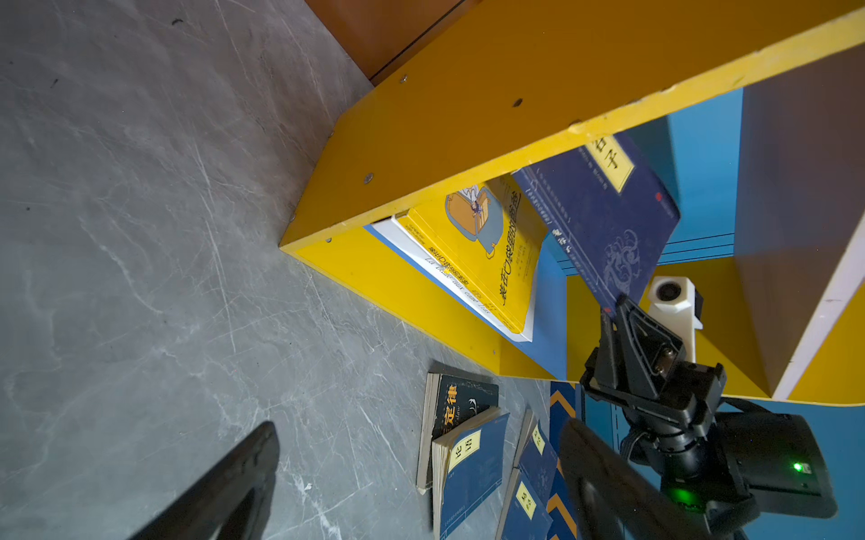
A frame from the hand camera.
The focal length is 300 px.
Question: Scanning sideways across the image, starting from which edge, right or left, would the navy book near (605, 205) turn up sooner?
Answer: right

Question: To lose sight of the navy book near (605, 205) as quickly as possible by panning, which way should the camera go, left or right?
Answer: left

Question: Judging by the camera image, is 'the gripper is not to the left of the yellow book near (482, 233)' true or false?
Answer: false

